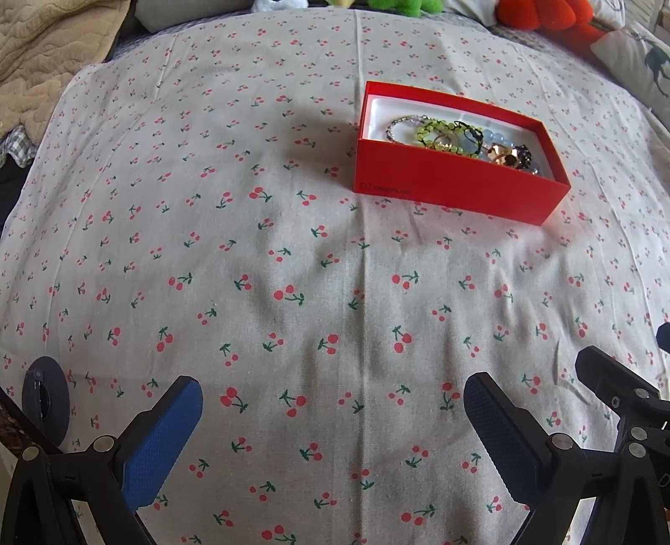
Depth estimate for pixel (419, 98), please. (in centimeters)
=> About 24.0 cm from the camera.
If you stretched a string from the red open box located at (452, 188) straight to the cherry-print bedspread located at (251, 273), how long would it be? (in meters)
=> That's roughly 0.166 m.
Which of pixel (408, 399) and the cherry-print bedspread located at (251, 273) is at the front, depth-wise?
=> Pretty sure it's pixel (408, 399).
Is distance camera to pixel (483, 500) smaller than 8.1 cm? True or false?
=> false
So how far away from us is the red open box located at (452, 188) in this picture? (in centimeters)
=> Roughly 22.4 cm.
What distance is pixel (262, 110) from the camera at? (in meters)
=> Maybe 0.291 m.
